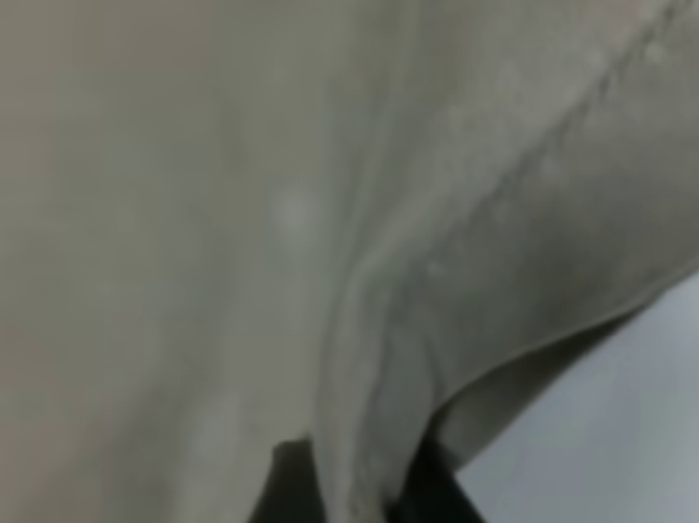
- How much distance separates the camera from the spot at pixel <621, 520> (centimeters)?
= 22.1
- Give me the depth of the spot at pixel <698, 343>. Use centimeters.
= 21.8
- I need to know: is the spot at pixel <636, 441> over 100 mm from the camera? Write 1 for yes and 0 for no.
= 1
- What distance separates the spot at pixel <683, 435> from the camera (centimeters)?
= 22.2
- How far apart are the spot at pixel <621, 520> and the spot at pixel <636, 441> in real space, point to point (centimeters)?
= 1.8
